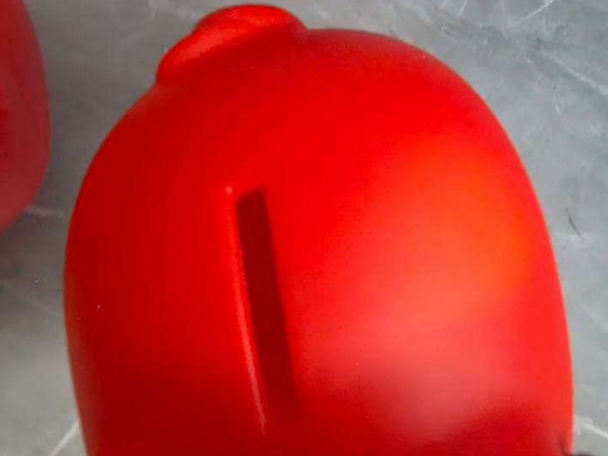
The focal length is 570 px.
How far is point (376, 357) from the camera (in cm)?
7.9
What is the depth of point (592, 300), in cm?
34.1
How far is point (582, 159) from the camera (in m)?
0.366
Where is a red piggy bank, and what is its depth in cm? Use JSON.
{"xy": [313, 283], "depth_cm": 8.0}
